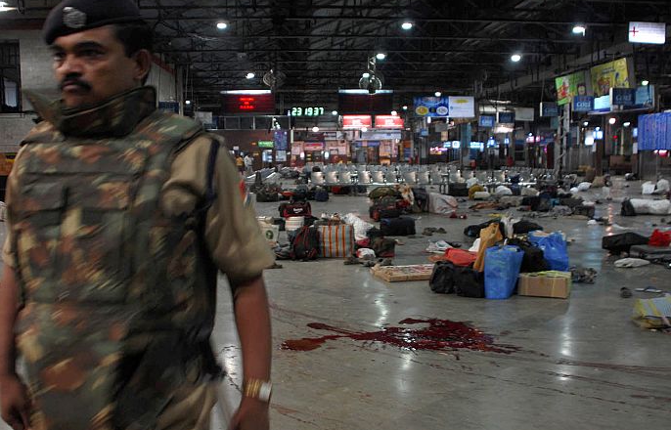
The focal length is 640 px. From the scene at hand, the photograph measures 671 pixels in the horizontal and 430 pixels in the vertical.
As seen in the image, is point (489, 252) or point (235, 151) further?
point (235, 151)

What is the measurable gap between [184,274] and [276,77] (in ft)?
82.1

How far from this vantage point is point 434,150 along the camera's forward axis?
65255 millimetres

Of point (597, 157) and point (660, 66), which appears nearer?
point (660, 66)

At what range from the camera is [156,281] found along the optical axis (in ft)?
4.47

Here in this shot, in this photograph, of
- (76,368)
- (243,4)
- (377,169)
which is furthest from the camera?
(377,169)

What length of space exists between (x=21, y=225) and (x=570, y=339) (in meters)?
5.17

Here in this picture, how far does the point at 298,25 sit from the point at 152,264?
2872 centimetres

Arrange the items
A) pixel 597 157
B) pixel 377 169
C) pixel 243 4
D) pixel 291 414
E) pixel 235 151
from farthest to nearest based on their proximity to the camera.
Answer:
pixel 235 151, pixel 597 157, pixel 377 169, pixel 243 4, pixel 291 414

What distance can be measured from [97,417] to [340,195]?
2397 centimetres

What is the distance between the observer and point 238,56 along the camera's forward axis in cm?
3635

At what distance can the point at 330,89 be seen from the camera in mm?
46228

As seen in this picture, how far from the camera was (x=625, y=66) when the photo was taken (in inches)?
933

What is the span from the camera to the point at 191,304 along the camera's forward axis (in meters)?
1.42

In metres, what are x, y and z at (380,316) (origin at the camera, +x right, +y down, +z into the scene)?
(0.47, 1.04, 6.56)

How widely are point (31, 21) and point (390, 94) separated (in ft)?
55.8

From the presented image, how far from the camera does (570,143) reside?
1744 inches

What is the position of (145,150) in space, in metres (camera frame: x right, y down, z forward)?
(-0.41, -0.14, 1.39)

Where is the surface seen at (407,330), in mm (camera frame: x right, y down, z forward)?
(669, 1080, 5952)

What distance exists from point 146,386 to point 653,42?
2264 centimetres

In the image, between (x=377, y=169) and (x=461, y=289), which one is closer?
(x=461, y=289)

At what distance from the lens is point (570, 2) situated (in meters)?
23.4

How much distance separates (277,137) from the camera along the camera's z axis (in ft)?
156
